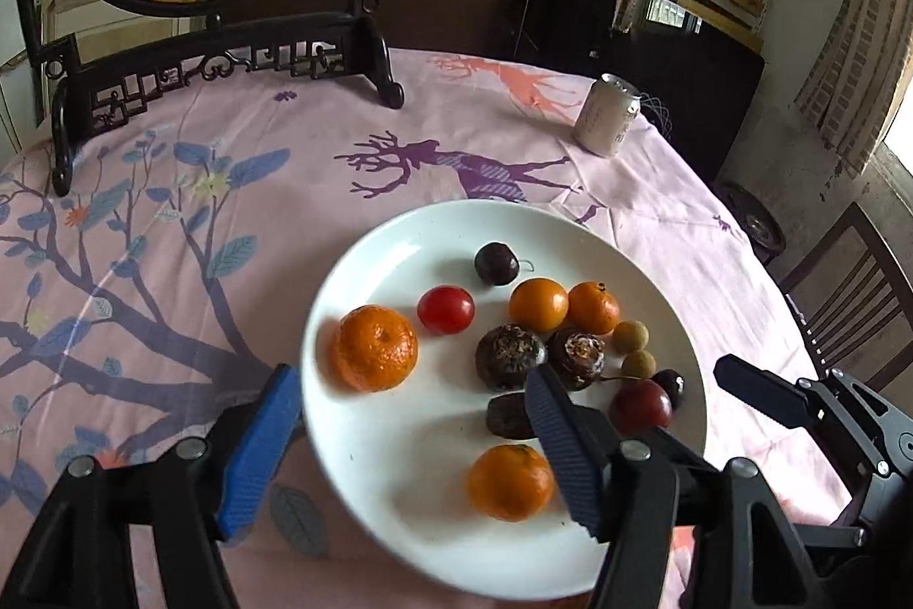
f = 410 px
Any idea how wide the red tomato located at (x=445, y=310) is? (Unit: millimeters)
About 34 millimeters.
Need the closer of the red tomato located at (x=445, y=310) and the white plate located at (x=385, y=479) to the camera.
I'd say the white plate.
Camera-wise, the pink printed cloth located at (x=148, y=274) or the drink can located at (x=607, y=114), which is closer?
It looks like the pink printed cloth is nearer.
